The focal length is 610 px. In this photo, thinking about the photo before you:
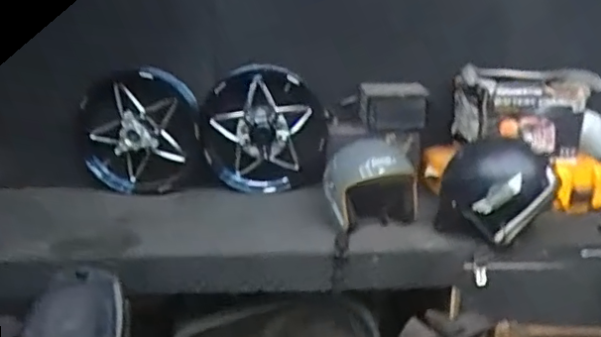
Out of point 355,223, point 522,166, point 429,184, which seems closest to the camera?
point 522,166

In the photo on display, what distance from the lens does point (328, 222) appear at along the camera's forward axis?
158.1 centimetres

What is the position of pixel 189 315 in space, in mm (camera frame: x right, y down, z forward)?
(-313, 416, 1713)

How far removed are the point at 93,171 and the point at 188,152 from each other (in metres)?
0.312

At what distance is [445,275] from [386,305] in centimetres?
17.9

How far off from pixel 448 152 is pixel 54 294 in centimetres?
120.7

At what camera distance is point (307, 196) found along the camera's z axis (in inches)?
73.23

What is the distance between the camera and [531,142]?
171.6 cm

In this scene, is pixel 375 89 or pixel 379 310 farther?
pixel 375 89

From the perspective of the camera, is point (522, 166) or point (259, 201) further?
point (259, 201)

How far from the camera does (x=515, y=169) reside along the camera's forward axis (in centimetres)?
147.9

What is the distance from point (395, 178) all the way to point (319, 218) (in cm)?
23.4

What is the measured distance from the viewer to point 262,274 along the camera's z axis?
149.5cm

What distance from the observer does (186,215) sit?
6.117ft

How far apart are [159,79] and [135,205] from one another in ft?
1.354

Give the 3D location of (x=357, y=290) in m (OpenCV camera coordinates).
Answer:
(0.148, 0.318, 1.572)

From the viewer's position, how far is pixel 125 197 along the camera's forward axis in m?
1.938

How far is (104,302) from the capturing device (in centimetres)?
137.5

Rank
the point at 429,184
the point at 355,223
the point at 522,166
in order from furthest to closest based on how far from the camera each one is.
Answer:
the point at 429,184 → the point at 355,223 → the point at 522,166

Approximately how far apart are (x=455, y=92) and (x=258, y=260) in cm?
86.6

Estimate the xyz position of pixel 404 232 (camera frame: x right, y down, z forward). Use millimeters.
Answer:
(274, 169, 1601)

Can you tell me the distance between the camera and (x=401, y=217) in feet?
5.255

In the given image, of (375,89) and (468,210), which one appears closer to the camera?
(468,210)
